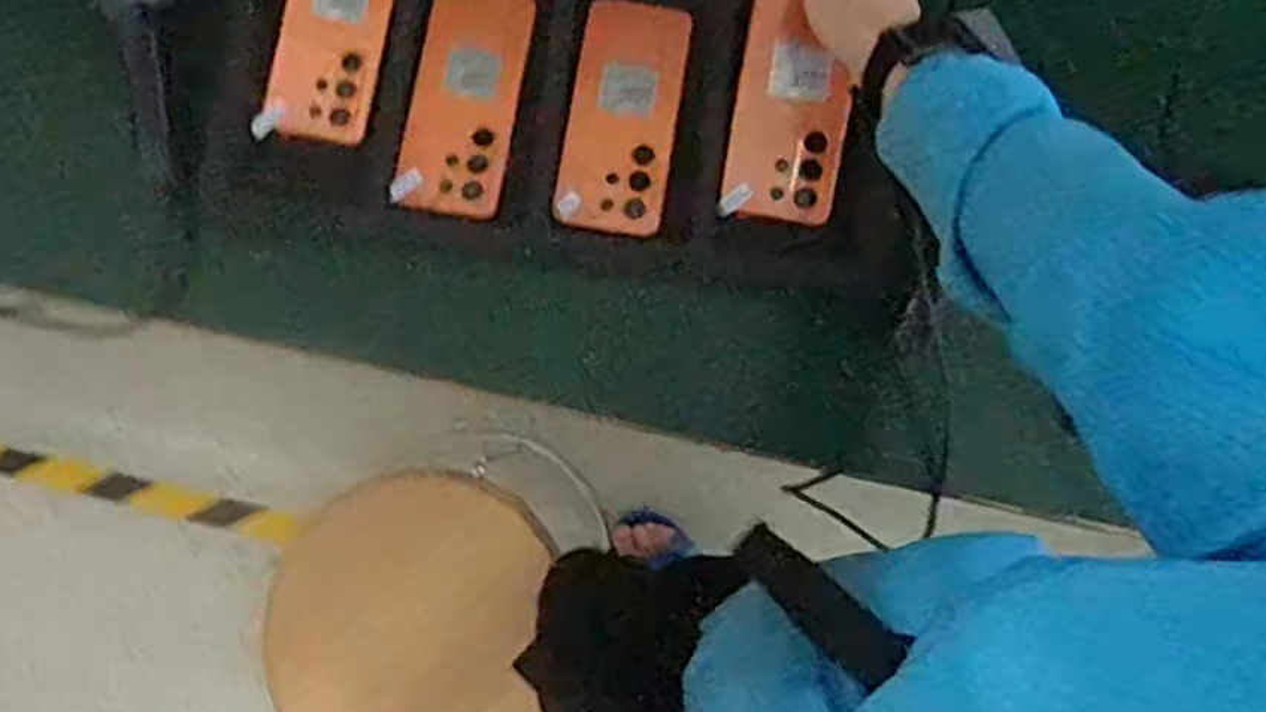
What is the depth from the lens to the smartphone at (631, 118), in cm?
72.2
